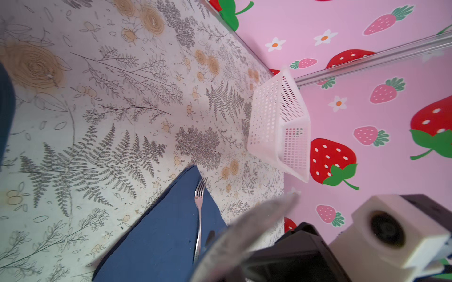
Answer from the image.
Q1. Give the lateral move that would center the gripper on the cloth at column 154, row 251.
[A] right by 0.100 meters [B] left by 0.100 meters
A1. [B]

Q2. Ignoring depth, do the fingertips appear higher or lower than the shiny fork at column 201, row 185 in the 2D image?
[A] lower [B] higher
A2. [A]

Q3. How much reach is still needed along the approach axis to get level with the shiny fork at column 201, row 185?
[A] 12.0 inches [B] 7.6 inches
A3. [B]

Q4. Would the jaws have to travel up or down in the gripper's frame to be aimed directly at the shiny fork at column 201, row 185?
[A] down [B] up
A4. [A]

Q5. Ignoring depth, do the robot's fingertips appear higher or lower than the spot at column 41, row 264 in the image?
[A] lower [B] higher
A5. [B]

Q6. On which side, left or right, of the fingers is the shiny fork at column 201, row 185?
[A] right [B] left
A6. [B]

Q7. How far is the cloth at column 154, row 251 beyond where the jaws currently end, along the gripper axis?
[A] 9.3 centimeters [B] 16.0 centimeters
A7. [A]

